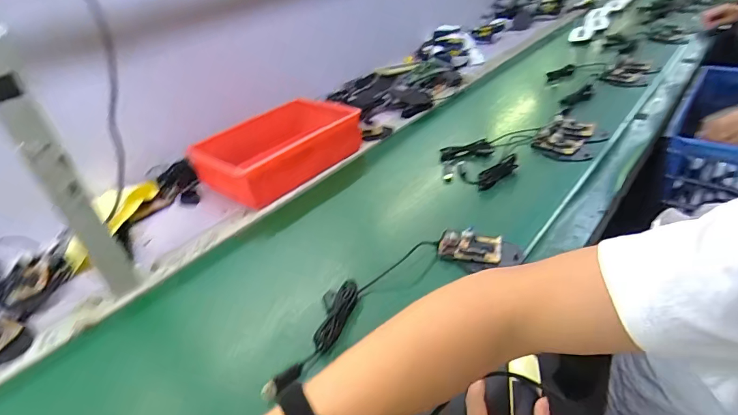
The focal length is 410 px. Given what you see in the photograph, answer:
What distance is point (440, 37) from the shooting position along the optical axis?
126.5cm

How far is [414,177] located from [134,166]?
4.223 ft

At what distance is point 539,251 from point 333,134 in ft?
1.354

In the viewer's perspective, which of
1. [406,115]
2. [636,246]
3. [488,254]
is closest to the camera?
[636,246]

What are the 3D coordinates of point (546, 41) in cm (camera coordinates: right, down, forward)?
(57.9, -54.1, 135.2)

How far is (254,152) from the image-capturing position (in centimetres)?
88.9

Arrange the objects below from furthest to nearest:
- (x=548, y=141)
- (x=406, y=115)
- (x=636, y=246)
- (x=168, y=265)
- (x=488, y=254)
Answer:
(x=406, y=115) → (x=548, y=141) → (x=168, y=265) → (x=488, y=254) → (x=636, y=246)

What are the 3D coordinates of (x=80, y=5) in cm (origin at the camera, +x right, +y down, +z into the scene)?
(-37.3, -26.2, 53.7)

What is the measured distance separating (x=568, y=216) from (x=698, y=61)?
719 mm

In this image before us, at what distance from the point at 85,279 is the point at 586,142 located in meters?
0.864

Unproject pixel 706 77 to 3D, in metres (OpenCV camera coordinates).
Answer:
(0.804, -0.310, 0.988)

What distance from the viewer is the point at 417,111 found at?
97.3 centimetres

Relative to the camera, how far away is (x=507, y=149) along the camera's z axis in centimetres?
76.3

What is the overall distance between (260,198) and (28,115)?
1.113ft

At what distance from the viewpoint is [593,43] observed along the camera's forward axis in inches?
47.28

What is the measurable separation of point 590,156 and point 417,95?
443 millimetres

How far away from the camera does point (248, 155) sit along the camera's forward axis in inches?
35.10

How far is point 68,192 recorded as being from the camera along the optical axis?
478 mm

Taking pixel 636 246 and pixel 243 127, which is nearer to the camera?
pixel 636 246

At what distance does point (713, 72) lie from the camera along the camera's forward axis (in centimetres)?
99.3

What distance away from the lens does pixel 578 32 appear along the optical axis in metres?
1.227

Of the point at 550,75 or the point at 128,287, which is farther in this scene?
the point at 550,75
